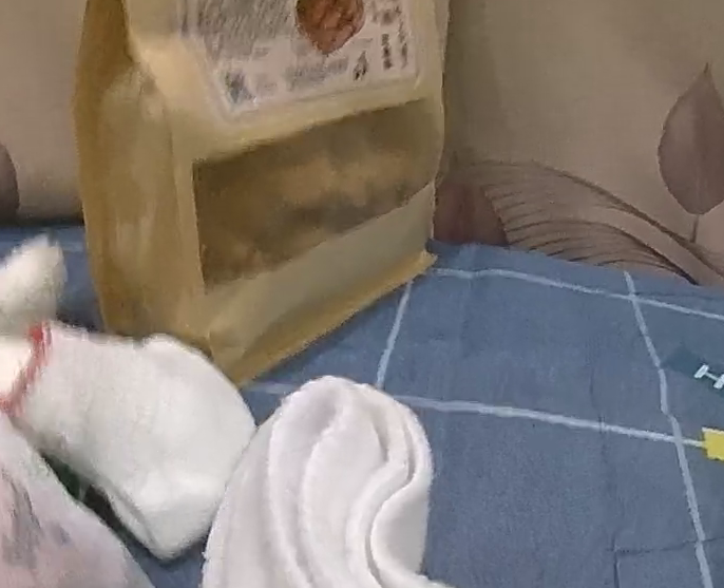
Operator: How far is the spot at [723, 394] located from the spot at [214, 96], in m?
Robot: Somewhere around 0.247 metres.
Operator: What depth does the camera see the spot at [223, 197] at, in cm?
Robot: Looks like 23.0 centimetres.
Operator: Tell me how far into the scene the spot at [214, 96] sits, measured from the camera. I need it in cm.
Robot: It's about 21.7 centimetres away.
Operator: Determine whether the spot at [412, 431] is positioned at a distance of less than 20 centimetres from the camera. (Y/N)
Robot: Y
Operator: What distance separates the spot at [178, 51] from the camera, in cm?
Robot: Estimated at 20.7 centimetres.
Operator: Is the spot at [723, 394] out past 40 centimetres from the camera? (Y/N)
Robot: N
